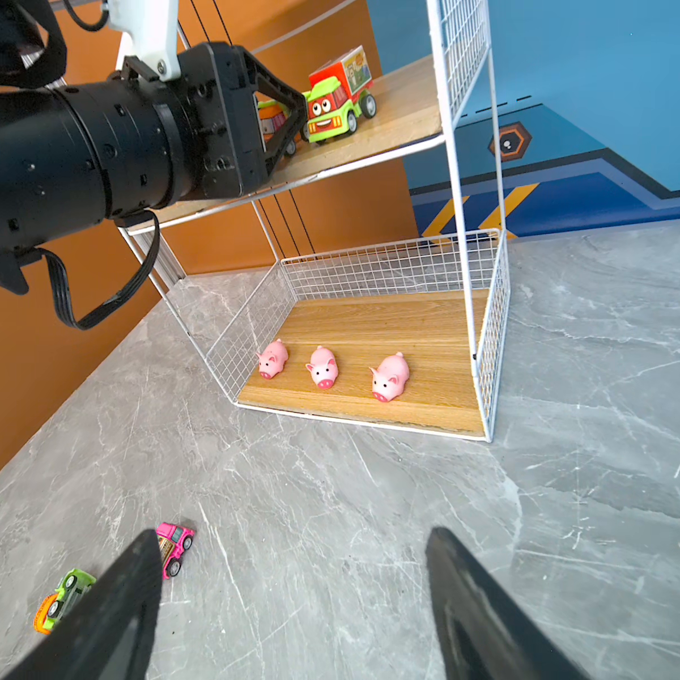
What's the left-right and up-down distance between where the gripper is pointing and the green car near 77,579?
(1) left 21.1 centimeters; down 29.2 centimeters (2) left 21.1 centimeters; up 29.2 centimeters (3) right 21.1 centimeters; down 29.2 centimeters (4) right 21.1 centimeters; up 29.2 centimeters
1
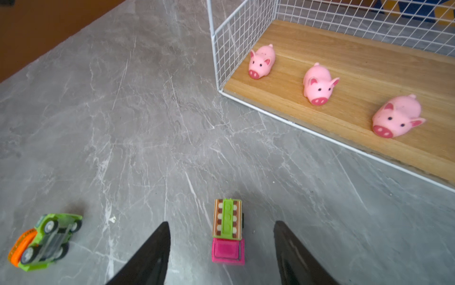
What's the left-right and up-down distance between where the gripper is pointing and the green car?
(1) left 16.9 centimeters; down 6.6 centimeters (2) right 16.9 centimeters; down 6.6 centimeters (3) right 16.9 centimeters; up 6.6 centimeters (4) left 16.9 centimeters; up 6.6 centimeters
1
